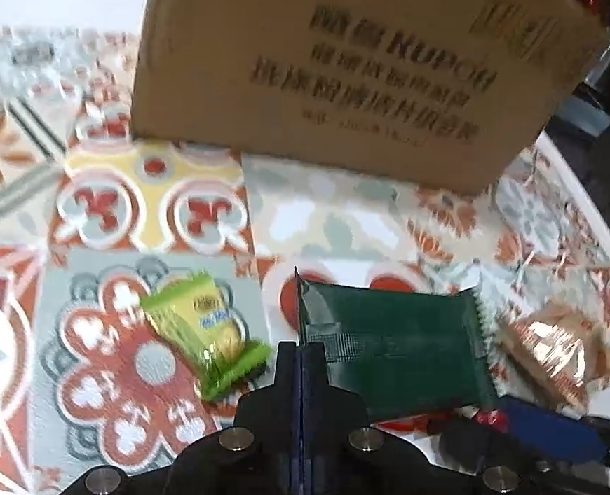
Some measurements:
Question: Check which of the small yellow-green packet near <206, 330> and pixel <568, 159> is farther from the camera.
Answer: pixel <568, 159>

Question: what depth is the dark green packet near <395, 351> at
Answer: 15.0 centimeters

Question: What's the z-distance of pixel <466, 91> from the camera?
Answer: 20.3 centimeters

